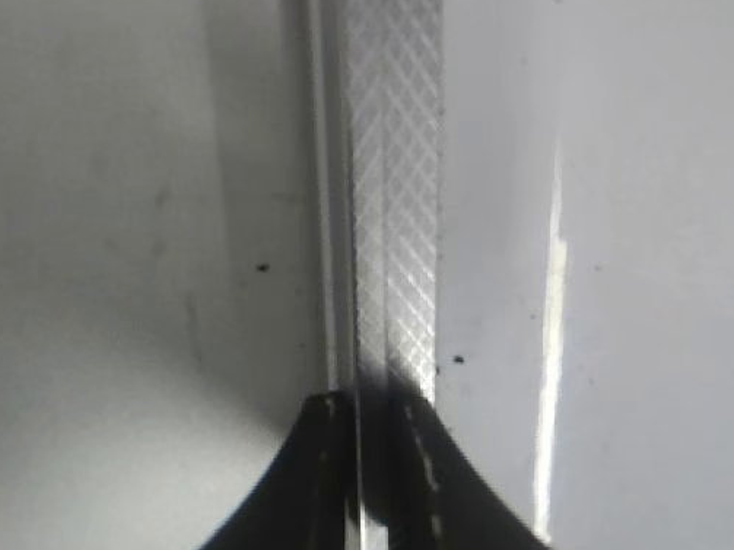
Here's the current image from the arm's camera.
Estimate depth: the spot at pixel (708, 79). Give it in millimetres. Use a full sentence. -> Seen from the camera, the spot at pixel (708, 79) lies at a depth of 122 millimetres.
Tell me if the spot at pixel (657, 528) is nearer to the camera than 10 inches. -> Yep.
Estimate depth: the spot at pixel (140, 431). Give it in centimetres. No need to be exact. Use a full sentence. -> Along the camera's viewing axis, the spot at pixel (140, 431) is 11 centimetres out.
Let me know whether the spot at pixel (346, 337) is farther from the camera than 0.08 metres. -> Yep.
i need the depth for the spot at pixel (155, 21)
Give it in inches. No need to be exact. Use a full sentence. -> Looking through the camera, the spot at pixel (155, 21) is about 4 inches away.
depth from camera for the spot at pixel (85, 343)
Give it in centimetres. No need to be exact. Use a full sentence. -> The spot at pixel (85, 343) lies at roughly 10 centimetres from the camera.
